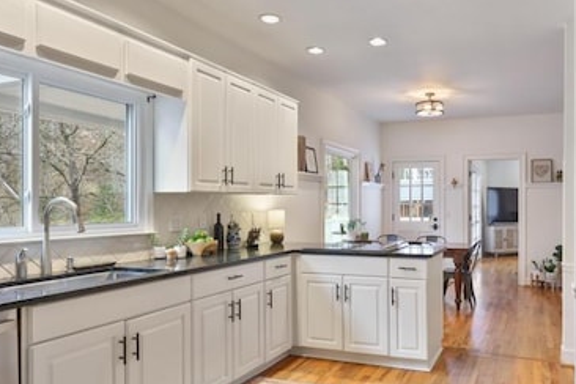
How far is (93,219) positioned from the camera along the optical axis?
3.11m

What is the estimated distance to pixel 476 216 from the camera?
9.53 m

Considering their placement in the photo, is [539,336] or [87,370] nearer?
[87,370]

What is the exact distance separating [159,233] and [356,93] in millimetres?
3377

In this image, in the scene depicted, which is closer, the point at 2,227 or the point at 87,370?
the point at 87,370

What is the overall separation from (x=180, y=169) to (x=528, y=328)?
3.64 meters

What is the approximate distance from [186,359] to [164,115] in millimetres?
1656

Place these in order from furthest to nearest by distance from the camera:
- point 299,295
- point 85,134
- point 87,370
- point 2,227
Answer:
point 299,295, point 85,134, point 2,227, point 87,370

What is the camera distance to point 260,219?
450cm

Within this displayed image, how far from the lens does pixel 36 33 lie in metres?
2.39

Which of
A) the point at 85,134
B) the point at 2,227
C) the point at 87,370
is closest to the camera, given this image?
the point at 87,370

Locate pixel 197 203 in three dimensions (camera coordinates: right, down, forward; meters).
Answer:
(-0.69, 0.10, 3.80)

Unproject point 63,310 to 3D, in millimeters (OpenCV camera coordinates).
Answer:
(-930, 511, 2112)

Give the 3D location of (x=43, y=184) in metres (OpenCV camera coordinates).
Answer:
(-1.35, -0.03, 2.85)

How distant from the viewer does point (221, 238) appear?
12.7ft

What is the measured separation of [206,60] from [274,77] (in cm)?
138

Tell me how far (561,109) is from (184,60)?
5632 millimetres

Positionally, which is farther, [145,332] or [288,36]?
[288,36]

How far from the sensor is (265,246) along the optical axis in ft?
13.8

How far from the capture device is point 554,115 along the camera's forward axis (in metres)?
6.52

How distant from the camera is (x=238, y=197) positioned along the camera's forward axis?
13.9ft

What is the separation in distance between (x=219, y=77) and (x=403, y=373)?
2.61 m

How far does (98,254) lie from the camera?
9.91 feet
